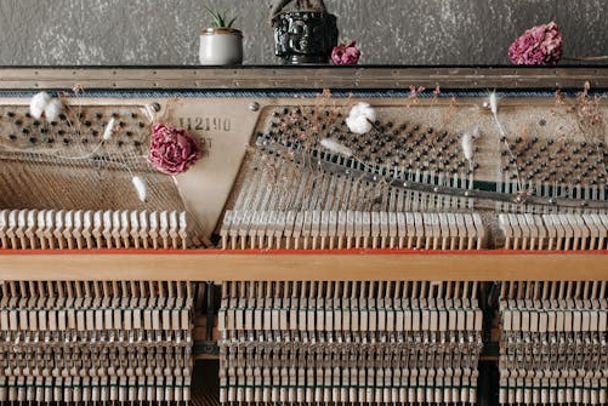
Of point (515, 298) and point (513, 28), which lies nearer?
point (515, 298)

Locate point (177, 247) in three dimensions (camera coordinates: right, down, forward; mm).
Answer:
(-441, 157, 2618)

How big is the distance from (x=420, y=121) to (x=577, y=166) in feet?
1.89

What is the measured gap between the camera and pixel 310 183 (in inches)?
104

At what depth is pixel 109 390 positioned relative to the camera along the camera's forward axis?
2.62 metres

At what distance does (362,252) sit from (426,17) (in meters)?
1.45

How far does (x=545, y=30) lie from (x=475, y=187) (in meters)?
0.65

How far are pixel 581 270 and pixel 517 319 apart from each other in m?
0.27

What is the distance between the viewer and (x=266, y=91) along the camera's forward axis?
2612 millimetres

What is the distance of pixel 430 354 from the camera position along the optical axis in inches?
100

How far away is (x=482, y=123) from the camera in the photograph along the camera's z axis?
2.61m

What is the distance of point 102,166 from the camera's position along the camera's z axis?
2683 mm

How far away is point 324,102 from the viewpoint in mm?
2602

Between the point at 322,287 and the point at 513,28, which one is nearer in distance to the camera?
the point at 322,287

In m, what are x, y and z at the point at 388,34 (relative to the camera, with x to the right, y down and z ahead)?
(0.39, -0.78, 3.43)

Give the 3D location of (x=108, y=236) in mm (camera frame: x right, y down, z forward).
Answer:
(-672, 117, 2578)

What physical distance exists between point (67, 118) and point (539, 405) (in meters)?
1.98

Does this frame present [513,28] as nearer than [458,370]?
No

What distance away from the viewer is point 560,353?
2.52m

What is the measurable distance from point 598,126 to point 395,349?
41.8 inches

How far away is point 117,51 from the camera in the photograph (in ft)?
11.4
